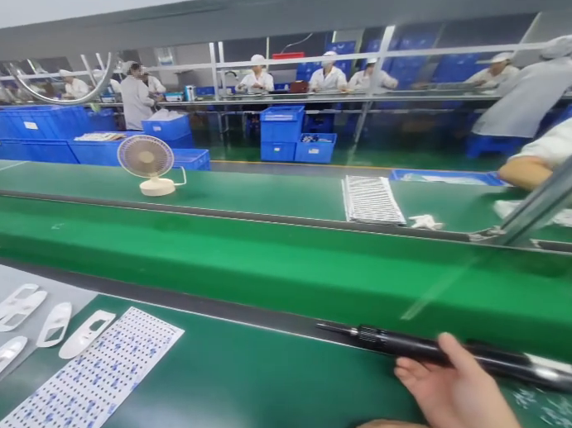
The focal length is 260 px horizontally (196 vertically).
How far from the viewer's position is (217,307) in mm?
396

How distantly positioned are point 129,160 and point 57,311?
0.557m

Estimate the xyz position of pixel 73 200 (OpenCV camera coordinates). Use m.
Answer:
(-0.631, -0.058, 0.664)

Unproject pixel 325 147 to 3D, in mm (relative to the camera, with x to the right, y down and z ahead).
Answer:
(434, -1071, 3470)

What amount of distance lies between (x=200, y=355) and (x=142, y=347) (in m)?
0.091

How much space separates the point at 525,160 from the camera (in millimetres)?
907

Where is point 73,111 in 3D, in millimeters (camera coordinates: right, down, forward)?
(-1947, -1253, 2155)

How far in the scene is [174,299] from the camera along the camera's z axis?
16.08 inches

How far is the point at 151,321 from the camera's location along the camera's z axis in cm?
35.6

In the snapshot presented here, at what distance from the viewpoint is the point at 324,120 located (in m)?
4.585

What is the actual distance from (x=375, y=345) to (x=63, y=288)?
53.7 centimetres

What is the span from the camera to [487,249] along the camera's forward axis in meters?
0.653

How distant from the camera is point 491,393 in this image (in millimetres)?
264

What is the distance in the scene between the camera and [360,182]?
884 millimetres

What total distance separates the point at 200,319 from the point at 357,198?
586mm

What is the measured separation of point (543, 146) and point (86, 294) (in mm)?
1252

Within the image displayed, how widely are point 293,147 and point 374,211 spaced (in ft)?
8.737

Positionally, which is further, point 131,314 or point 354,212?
point 354,212

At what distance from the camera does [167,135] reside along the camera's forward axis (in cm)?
326.0
